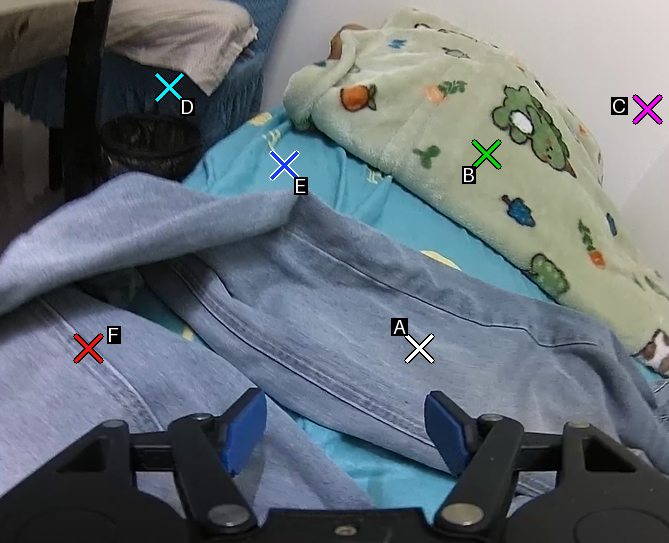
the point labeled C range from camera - 0.896 metres
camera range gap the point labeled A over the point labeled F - 0.147 metres
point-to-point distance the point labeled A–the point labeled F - 0.237 metres
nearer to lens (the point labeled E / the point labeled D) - The point labeled E
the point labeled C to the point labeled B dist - 0.919 metres
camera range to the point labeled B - 0.554 metres
